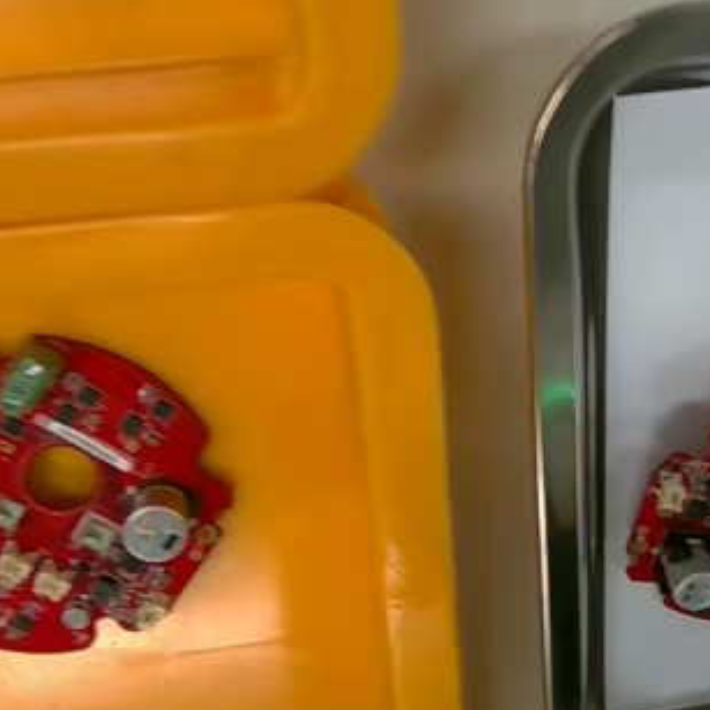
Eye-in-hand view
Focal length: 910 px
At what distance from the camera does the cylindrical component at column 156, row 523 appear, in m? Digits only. 0.236
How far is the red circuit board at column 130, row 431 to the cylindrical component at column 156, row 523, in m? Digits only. 0.027
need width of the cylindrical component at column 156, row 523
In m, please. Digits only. 0.017
